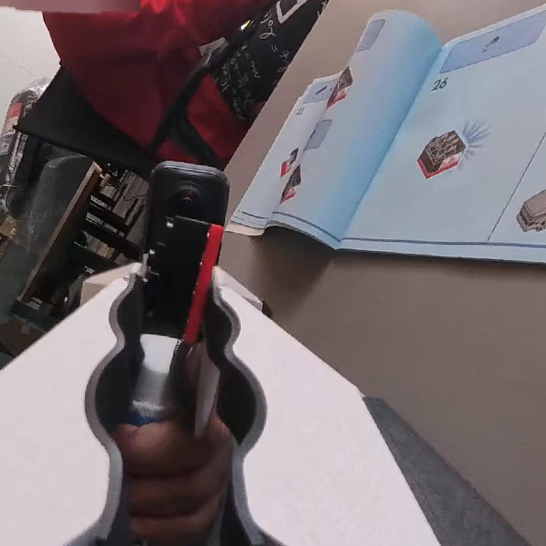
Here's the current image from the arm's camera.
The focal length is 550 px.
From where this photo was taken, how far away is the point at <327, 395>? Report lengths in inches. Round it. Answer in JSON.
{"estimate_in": 4}
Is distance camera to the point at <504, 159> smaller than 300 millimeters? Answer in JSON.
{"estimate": true}
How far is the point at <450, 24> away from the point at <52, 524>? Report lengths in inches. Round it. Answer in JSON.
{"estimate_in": 14}
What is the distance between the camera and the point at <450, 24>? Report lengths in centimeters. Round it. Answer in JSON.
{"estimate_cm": 35}
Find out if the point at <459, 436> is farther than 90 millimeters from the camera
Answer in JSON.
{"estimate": true}
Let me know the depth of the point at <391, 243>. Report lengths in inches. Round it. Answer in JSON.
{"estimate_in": 11}
